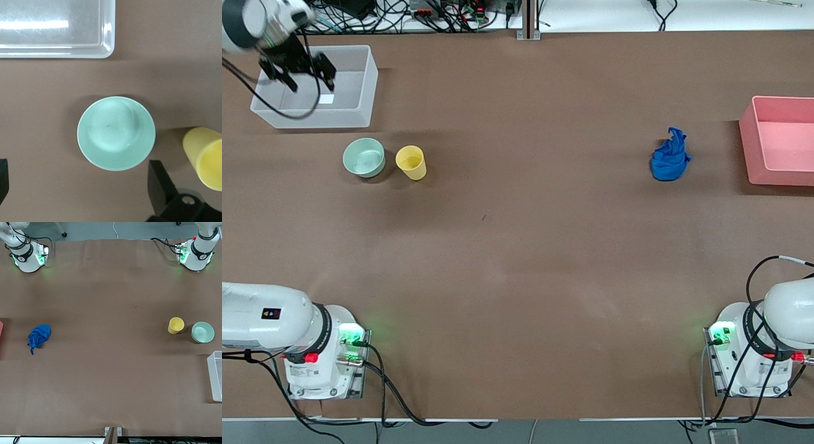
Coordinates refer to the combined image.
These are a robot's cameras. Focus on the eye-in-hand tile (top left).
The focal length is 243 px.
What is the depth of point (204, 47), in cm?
39.2
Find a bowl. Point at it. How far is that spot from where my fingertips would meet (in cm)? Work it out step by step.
Where the fingertips would meet: at (77, 174), depth ≈ 16.4 cm
Bowl: at (116, 132), depth ≈ 41.6 cm
Forward = object depth - fingertip depth = 41.6 - 16.4 = 25.2 cm
Right of the fingertips ≈ 5.0 cm
Down from the fingertips ≈ 2.3 cm
Straight-line distance = √(forward² + right² + down²) = √(25.2² + 5.0² + 2.3²) = 25.8 cm
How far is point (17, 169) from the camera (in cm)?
42.6
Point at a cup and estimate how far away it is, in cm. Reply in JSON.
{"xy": [218, 158], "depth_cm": 38.3}
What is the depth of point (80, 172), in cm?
42.7
